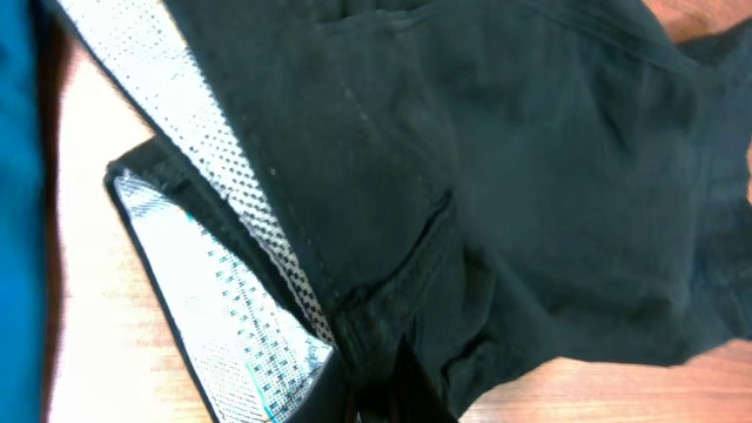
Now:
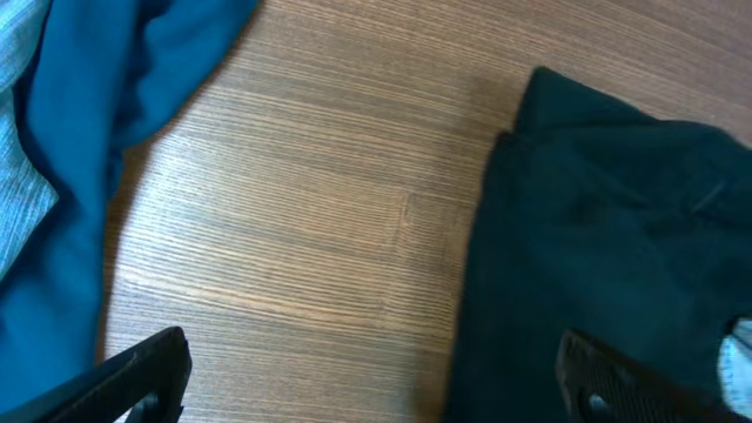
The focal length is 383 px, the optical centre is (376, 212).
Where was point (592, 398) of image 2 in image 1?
on the gripper
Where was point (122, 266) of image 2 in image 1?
[68, 135]
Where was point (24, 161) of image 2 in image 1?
out of view
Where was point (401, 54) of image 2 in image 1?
out of view
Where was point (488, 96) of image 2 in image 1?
out of view
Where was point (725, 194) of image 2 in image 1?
[686, 69]
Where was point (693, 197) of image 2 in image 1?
[660, 73]
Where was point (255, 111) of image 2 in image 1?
out of view
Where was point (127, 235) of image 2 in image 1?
[69, 96]
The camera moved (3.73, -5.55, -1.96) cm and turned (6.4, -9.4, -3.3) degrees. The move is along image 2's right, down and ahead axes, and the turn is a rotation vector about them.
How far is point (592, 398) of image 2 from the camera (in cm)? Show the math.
Match in image 1: it moves with the camera, so can't triangulate
Depth ≈ 8.2 cm
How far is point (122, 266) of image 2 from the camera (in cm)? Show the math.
Match in image 1: (68, 135)
Lens distortion: small
With the camera's turn undone = (68, 135) rotated by (-6.4, 9.4, 3.3) degrees = (167, 171)
Parallax in y = 171 - 266 = -95 px
Pixels from centre = 171 - 212 = -41 px
Depth = (focal length · move down - pixels from centre · move ahead) / parallax = (383 · (-5.55) - (-41) · (-1.96)) / (-95) = (-2125.65 - 80.36) / (-95) = -2206.01 / (-95) = 23.2 cm
